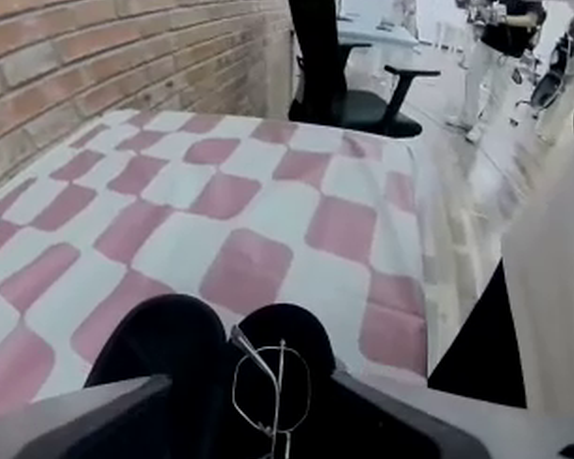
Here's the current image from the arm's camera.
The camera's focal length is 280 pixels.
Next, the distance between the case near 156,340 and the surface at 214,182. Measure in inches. 8.3 in.
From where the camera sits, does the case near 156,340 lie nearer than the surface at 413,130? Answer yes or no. Yes.
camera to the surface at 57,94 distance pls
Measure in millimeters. 391 mm.
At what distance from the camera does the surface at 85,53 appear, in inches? 16.6 in.
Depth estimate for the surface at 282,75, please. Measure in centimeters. 166.0 cm.
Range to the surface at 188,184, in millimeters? 324 mm.
